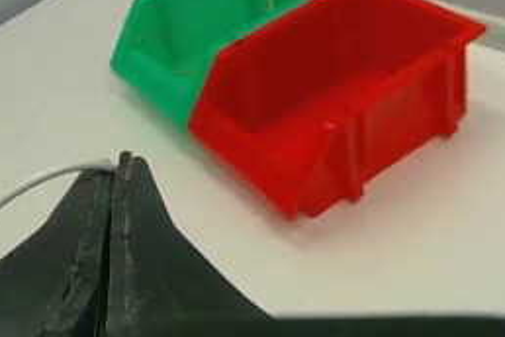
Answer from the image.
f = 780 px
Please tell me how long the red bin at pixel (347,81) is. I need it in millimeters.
about 186 mm
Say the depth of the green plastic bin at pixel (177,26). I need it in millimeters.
about 670 mm
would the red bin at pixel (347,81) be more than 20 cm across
no
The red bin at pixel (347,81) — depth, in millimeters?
about 610 mm
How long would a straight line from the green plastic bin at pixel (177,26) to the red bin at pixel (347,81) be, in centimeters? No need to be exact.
about 15 cm
